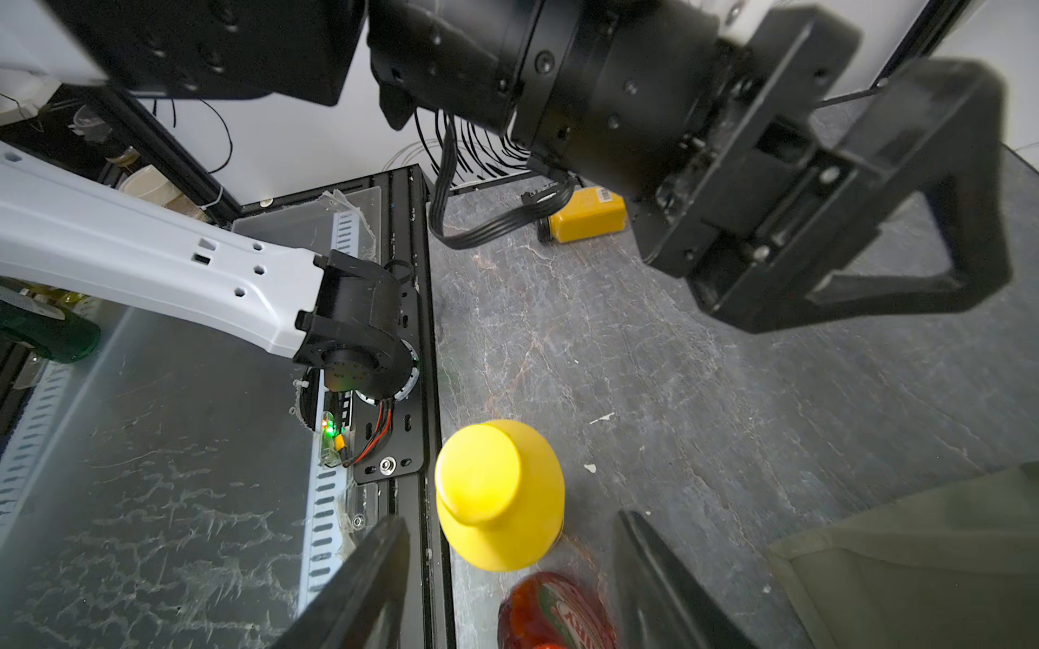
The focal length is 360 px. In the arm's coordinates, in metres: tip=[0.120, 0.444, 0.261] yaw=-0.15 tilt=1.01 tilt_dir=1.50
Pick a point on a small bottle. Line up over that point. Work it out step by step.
Small bottle: pixel (550, 614)
Going straight down, the gripper lands at: (521, 536)
Offset right in the picture: about 0.006 m
Offset up in the picture: about -0.028 m
Picture right, in the arm's axes = (cos(yaw), sin(yaw)) = (cos(-0.15), sin(-0.15)) = (0.989, -0.149)
Picture up, in the arm's axes = (-sin(yaw), cos(yaw)) = (0.149, 0.989)
Move = offset right * picture right + offset up * picture up = 0.006 * (0.989, -0.149) + (-0.028) * (0.149, 0.989) = (0.002, -0.029) m
New position = tip + move = (0.120, 0.444) + (0.002, -0.029) = (0.122, 0.415) m
Distance to move = sqrt(0.002^2 + (-0.029)^2) = 0.029 m
Lined up to begin with (within 0.02 m)? 0.029 >= 0.02, so no
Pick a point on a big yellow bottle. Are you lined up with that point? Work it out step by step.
Big yellow bottle: pixel (499, 474)
Going straight down, the gripper lands at: (521, 536)
Offset right in the picture: about -0.005 m
Offset up in the picture: about 0.014 m
Picture right, in the arm's axes = (cos(yaw), sin(yaw)) = (cos(-0.15), sin(-0.15)) = (0.989, -0.149)
Picture up, in the arm's axes = (-sin(yaw), cos(yaw)) = (0.149, 0.989)
Move = offset right * picture right + offset up * picture up = -0.005 * (0.989, -0.149) + 0.014 * (0.149, 0.989) = (-0.003, 0.015) m
New position = tip + move = (0.120, 0.444) + (-0.003, 0.015) = (0.117, 0.459) m
Distance to move = sqrt((-0.003)^2 + 0.015^2) = 0.015 m
Lined up (within 0.02 m)? 0.015 < 0.02, so yes
